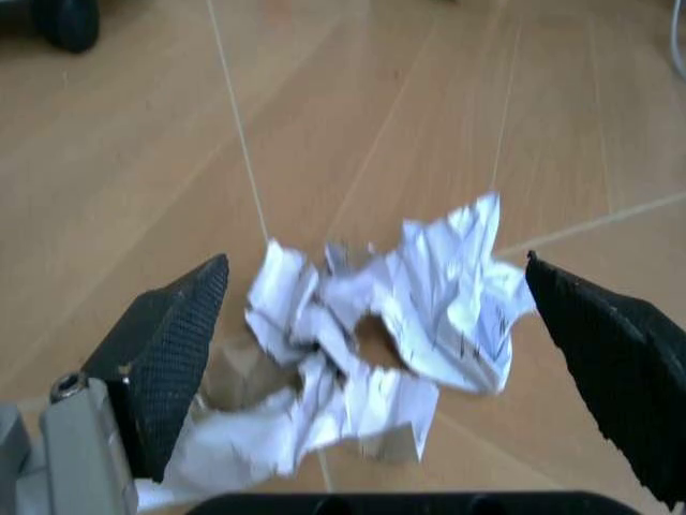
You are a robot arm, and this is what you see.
Find the distance between the spot at pixel (448, 171) and the camera. Round it.
Answer: 0.43 metres
Work out whether the spot at pixel (592, 233) or the spot at pixel (296, 368) is the more distant one.
Answer: the spot at pixel (592, 233)
Distance of the spot at pixel (68, 364) from camera < 0.54 metres? Yes or no?
Answer: yes
Estimate the distance that separates the spot at pixel (579, 322) and the spot at pixel (448, 171). Round it.
Answer: 0.36 metres
closest to cam between the spot at pixel (326, 380) and the spot at pixel (579, 322)?
Answer: the spot at pixel (579, 322)
Is it more than 0.5 metres from the camera to the spot at pixel (373, 432)? Yes or no?
Answer: no
I'm wondering how far the spot at pixel (296, 368) is from the spot at pixel (68, 364). Round it.
Answer: 0.16 metres
